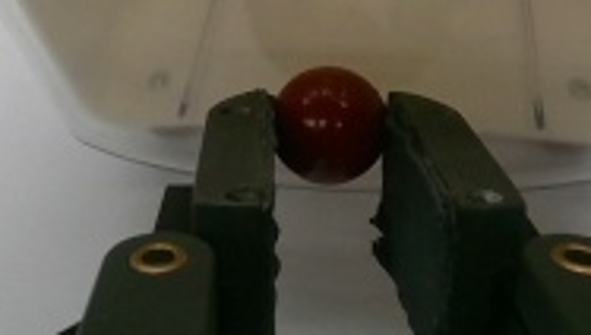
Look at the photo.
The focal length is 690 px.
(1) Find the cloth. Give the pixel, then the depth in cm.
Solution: Not in this picture
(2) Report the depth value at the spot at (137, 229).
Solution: 16.3 cm
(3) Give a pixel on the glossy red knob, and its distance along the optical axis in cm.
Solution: (330, 121), 9.8 cm
